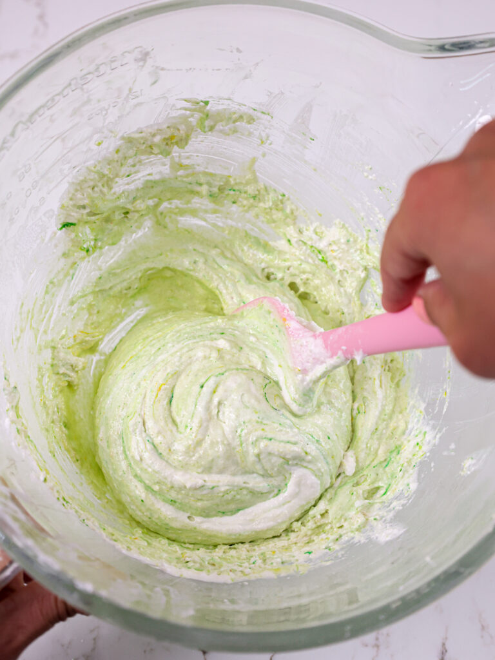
- how wide the pink spatula handle is? A rough figure will do.
- 2 cm
- Say the depth of the pink spatula handle. A rough figure will do.
- 34 cm
- How far from the camera would you say the pink silicone spatula is? A rough figure will do.
- 36 cm
